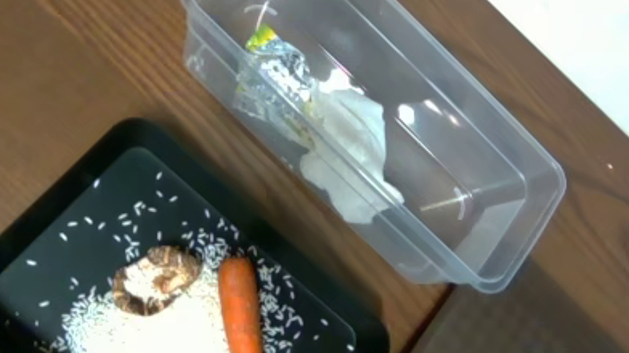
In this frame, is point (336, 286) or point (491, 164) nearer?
point (336, 286)

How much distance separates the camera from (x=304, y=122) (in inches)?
14.79

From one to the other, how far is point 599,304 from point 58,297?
50.3 cm

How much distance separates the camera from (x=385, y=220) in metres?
0.40

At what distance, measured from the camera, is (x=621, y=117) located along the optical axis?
60.4cm

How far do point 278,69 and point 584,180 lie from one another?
0.36 m

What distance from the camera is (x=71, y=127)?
399mm

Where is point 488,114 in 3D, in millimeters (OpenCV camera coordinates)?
(139, -49, 436)

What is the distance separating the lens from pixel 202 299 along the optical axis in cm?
39.5

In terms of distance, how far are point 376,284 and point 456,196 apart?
0.12 m

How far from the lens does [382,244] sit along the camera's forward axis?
440 millimetres

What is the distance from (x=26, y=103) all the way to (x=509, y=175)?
0.40m

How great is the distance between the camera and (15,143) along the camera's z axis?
0.38 meters

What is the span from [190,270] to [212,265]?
2.8 cm

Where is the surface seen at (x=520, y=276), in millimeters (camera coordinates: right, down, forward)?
(196, 96, 511)

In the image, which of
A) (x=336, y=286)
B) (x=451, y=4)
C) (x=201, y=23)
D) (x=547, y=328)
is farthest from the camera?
(x=451, y=4)

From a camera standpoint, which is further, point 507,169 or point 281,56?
point 507,169

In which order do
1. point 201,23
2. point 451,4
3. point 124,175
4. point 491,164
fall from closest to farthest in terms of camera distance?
point 201,23 < point 124,175 < point 491,164 < point 451,4

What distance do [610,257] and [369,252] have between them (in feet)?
0.90

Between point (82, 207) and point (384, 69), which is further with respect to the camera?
point (384, 69)

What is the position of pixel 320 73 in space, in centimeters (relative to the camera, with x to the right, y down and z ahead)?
(0.4, -9.4, 48.4)

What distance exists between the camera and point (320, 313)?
0.43m

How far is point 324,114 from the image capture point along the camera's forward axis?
44.7 cm
